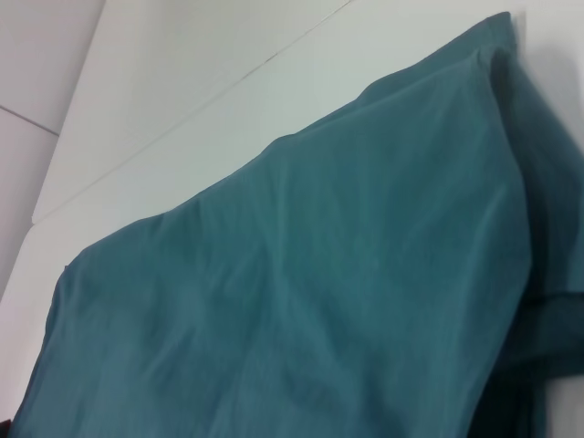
Looking at the point at [182, 194] and the point at [322, 201], what sits nearer the lens is the point at [322, 201].
The distance from the camera to the point at [196, 372] is 36.5 cm.
Seen from the camera, the point at [252, 270] lies at a depth of 36.2 cm.
In this image, the depth of the point at [328, 400] is roughly 27.1 cm.
The z-distance from the camera to the point at [46, 218] is 82.1 cm.
The depth of the point at [77, 22] is 103.1 cm.
distance from the point at [182, 194] to the point at [322, 201] is roughly 21.3 cm
